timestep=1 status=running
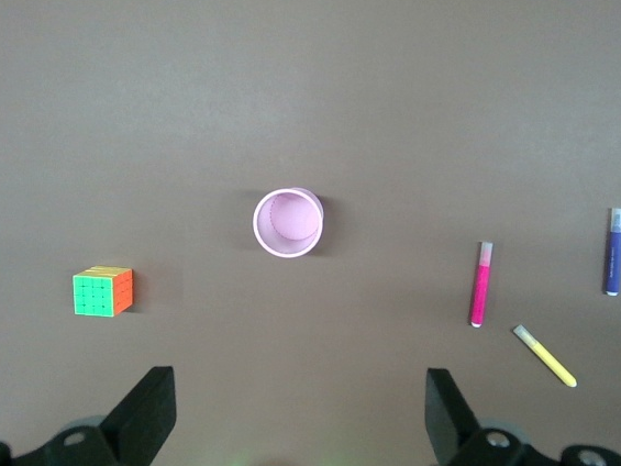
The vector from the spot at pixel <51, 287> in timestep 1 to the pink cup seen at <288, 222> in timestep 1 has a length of 15.9 in.
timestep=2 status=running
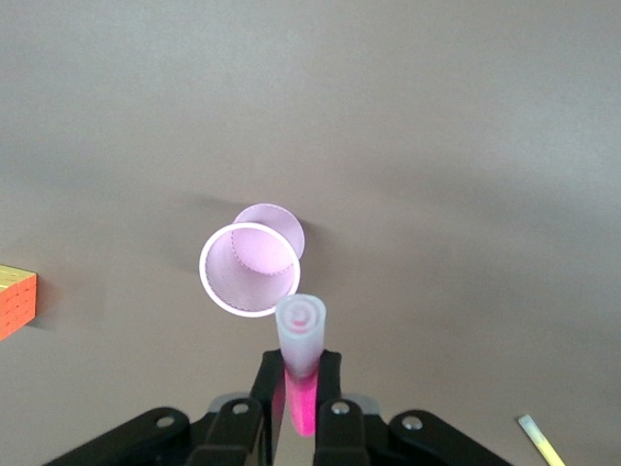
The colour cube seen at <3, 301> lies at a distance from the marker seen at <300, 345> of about 17.9 in.
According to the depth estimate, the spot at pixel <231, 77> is 17.0 in from the camera.
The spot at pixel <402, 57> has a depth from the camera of 16.3 in.
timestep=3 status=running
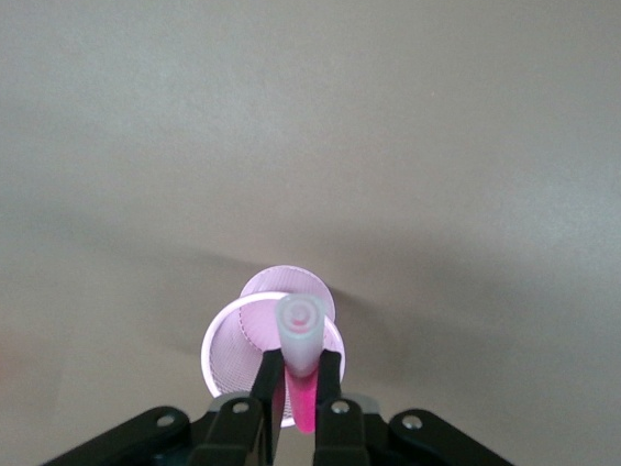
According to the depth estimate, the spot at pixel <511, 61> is 13.1 in from the camera.
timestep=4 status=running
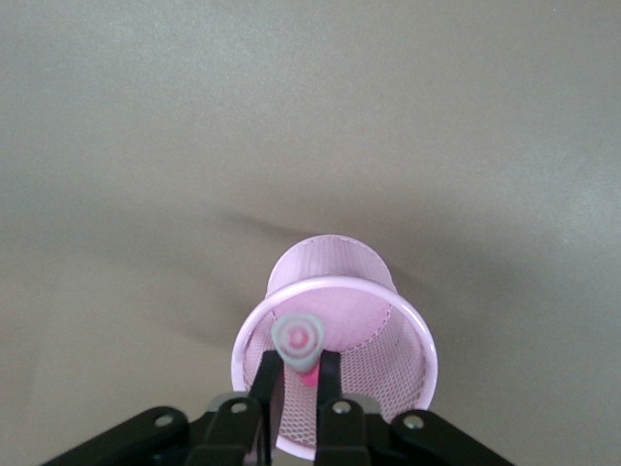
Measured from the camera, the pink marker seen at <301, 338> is 5.8 in away.
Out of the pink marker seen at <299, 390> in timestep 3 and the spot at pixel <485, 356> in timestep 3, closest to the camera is the pink marker seen at <299, 390> in timestep 3.
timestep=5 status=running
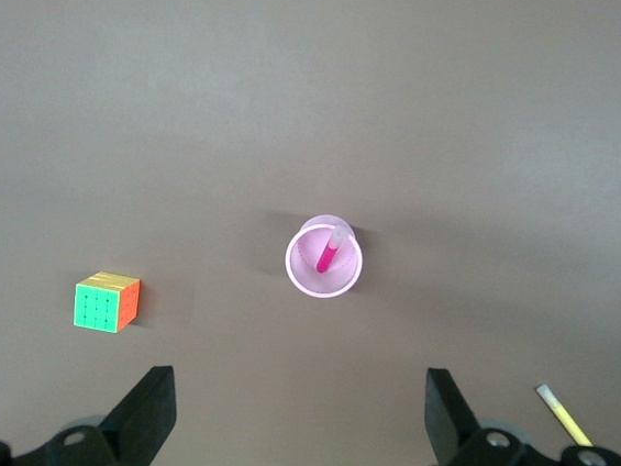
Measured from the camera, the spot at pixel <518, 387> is 24.4 in away.
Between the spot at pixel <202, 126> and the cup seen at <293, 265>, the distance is 9.1 in.
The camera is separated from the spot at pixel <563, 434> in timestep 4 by 11.7 in.
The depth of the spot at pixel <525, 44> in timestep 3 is 13.0 in.
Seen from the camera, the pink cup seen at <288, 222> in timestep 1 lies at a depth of 25.5 in.
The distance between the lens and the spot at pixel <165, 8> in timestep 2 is 16.4 in.
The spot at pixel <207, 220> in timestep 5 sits 23.8 in from the camera.
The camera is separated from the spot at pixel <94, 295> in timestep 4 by 11.1 in.
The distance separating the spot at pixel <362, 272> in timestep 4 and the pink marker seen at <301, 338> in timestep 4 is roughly 2.7 in.
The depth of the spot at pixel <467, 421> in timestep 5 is 4.5 in.
